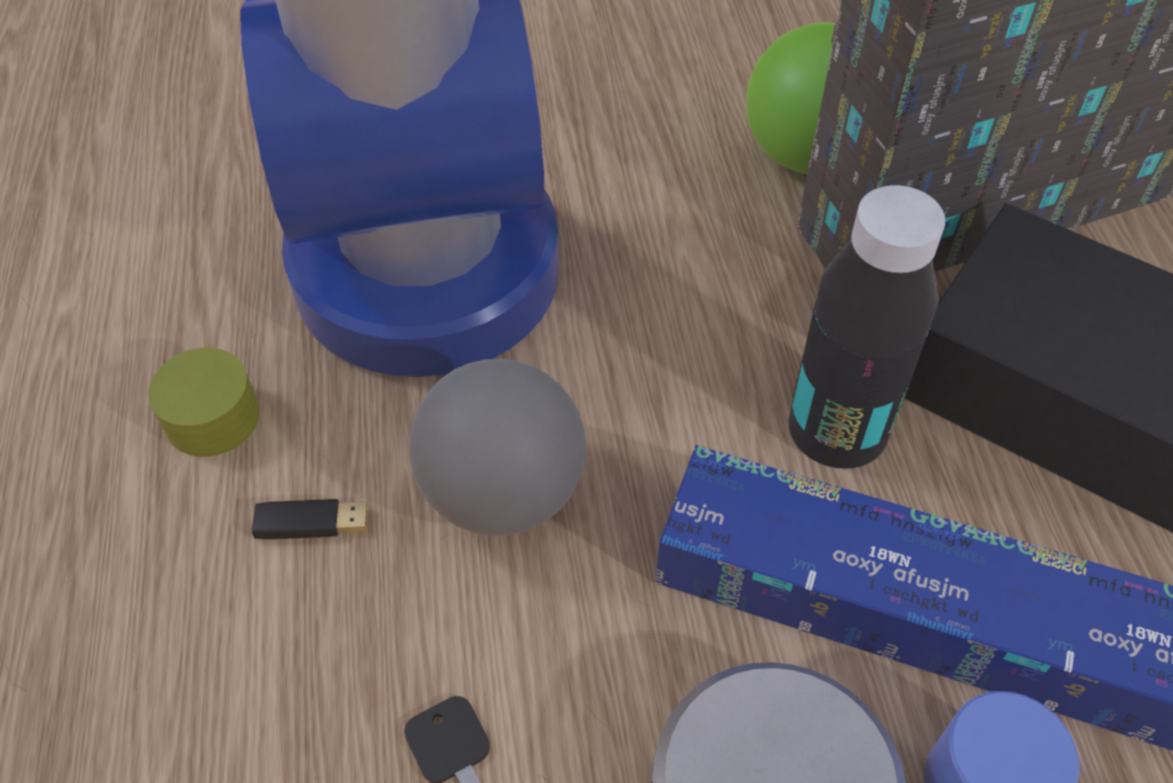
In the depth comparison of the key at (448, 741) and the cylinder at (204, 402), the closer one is the key.
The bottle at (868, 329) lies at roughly forty-two centimetres from the camera.
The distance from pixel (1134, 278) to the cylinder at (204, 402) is forty centimetres.
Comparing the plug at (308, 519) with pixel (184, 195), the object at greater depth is pixel (184, 195).
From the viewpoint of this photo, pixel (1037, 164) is fifty-two centimetres away.
